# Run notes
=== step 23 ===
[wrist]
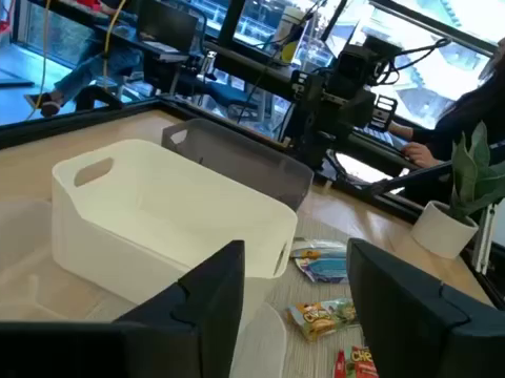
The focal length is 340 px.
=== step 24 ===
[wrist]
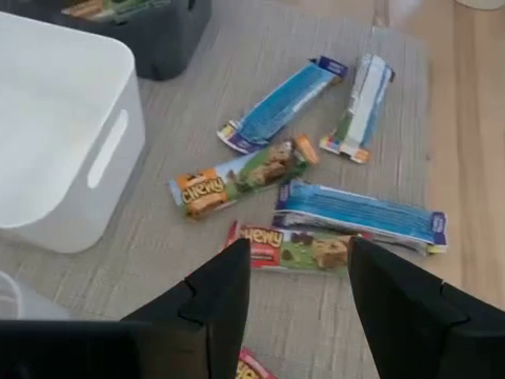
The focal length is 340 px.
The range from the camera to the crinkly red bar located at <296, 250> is 23.4 cm.
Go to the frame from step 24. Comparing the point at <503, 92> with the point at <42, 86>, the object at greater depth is the point at <503, 92>.
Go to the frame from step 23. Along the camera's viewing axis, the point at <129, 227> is 36.2 cm out.
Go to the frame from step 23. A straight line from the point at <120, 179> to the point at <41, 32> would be 389.0 cm long.
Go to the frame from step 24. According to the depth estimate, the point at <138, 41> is 28.5 cm from the camera.
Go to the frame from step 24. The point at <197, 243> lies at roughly 25.0 cm from the camera.
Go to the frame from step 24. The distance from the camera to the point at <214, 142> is 28.9 cm.
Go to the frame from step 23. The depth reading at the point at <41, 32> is 335.4 cm.
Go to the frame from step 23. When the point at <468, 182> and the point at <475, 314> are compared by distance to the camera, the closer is the point at <475, 314>.
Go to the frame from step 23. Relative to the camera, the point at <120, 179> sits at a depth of 34.8 cm.
